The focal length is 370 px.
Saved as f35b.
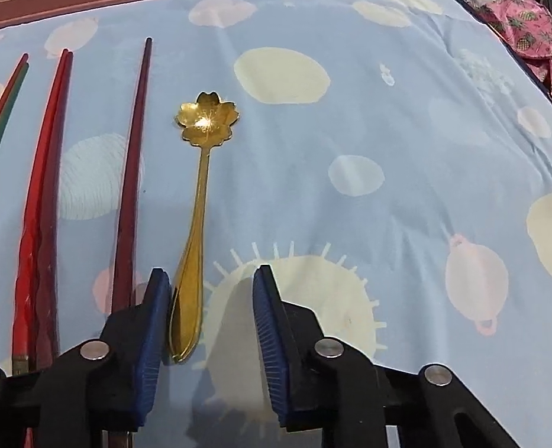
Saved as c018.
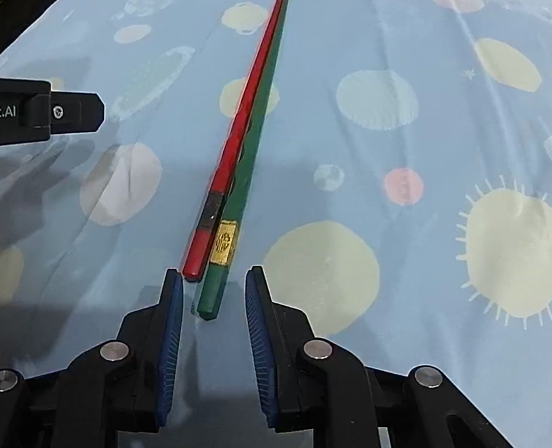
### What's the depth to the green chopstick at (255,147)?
6.7 in.

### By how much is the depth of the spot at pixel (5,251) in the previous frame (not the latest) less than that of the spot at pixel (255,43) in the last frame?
3.8 in.

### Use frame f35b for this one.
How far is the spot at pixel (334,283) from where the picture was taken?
5.1 in.

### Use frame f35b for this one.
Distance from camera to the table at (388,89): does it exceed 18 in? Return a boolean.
False

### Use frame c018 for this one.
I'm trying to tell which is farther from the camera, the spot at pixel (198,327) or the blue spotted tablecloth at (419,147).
The blue spotted tablecloth at (419,147).

